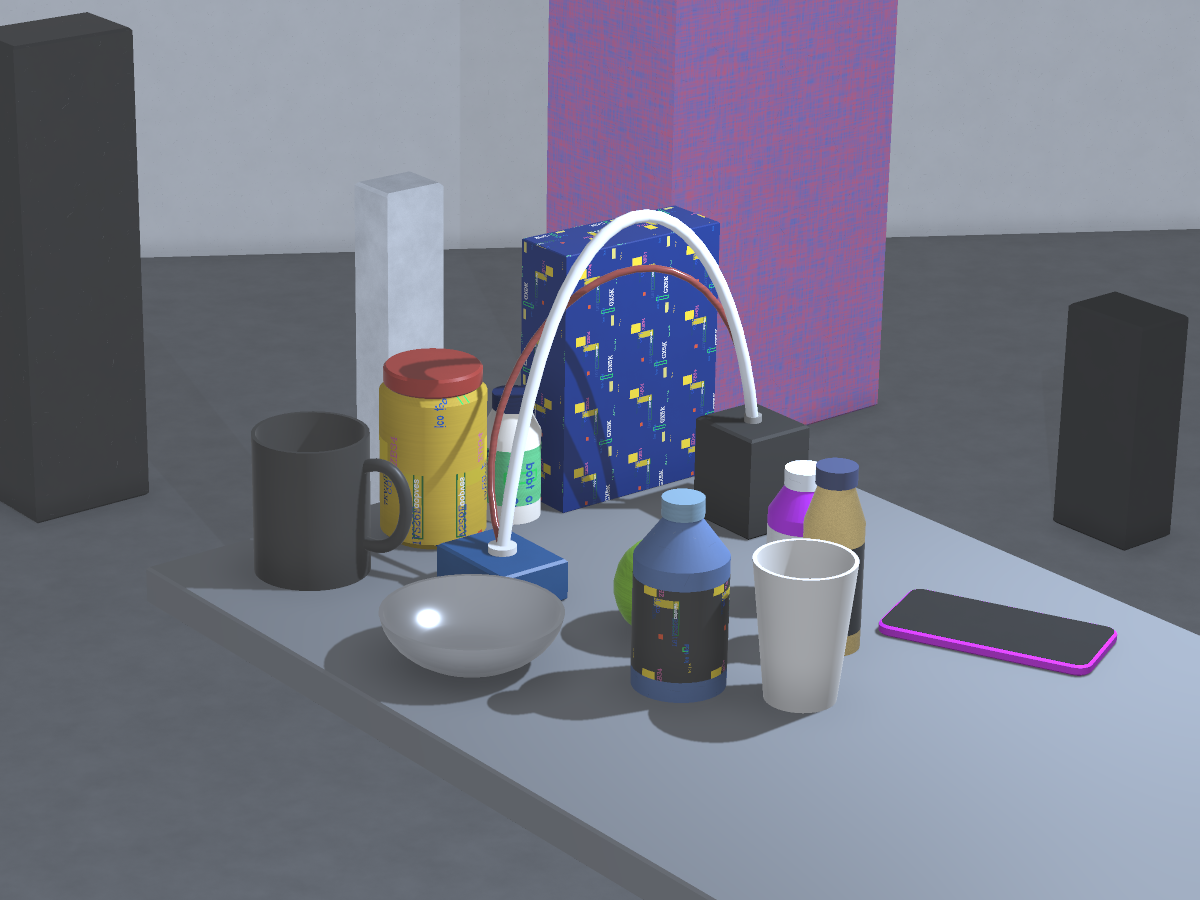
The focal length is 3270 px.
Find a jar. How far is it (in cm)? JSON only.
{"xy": [434, 444], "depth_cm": 244.5}
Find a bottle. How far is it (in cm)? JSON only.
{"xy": [680, 605], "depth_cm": 221.3}
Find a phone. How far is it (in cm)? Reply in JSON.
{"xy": [999, 632], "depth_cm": 233.8}
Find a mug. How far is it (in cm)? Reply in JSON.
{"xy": [317, 501], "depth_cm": 238.1}
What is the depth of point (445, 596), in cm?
234.1
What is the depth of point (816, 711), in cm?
223.0
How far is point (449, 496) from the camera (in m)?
2.463
